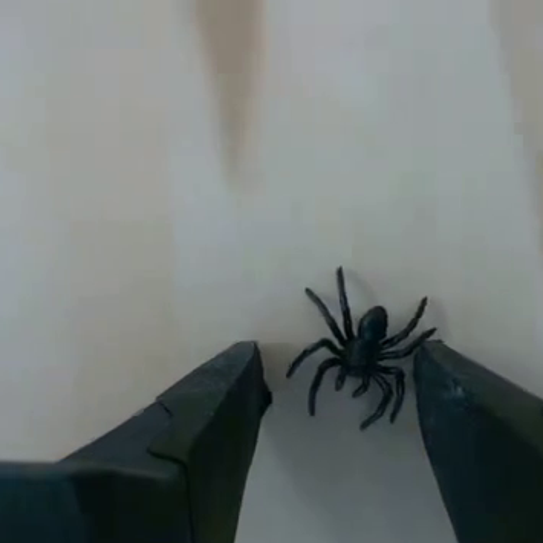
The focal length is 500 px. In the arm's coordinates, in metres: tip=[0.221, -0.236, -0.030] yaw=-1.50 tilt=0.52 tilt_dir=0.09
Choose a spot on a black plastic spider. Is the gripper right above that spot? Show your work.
Black plastic spider: pixel (363, 351)
Where the gripper would land: (339, 366)
Offset right in the picture: about 0.004 m
Offset up in the picture: about 0.003 m
Picture right, in the arm's axes = (cos(yaw), sin(yaw)) = (cos(-1.50), sin(-1.50)) = (0.071, -0.997)
Picture up, in the arm's axes = (-sin(yaw), cos(yaw)) = (0.997, 0.071)
Move = offset right * picture right + offset up * picture up = 0.004 * (0.071, -0.997) + 0.003 * (0.997, 0.071) = (0.003, -0.004) m
New position = tip + move = (0.221, -0.236) + (0.003, -0.004) = (0.224, -0.240) m
Length of the move = sqrt(0.003^2 + (-0.004)^2) = 0.005 m
Lined up (within 0.02 m)? 0.005 < 0.02, so yes
